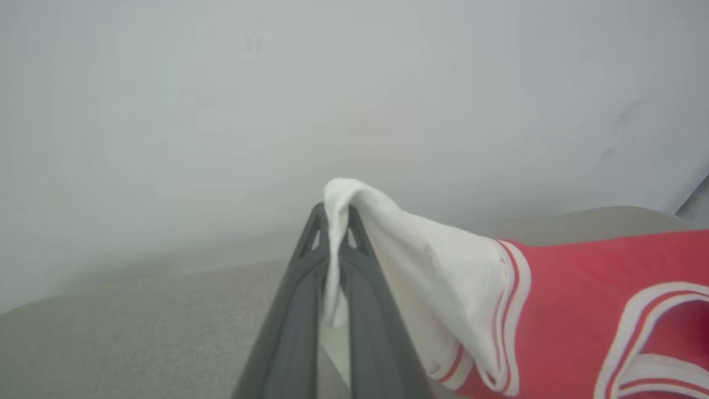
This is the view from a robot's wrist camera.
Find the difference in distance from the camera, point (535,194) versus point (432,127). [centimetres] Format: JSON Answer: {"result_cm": 14.7}
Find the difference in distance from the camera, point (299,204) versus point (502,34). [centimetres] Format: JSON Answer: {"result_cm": 11.5}
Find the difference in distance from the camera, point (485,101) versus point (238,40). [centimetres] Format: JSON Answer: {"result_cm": 11.8}
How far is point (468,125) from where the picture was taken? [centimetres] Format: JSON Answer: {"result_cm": 50.3}
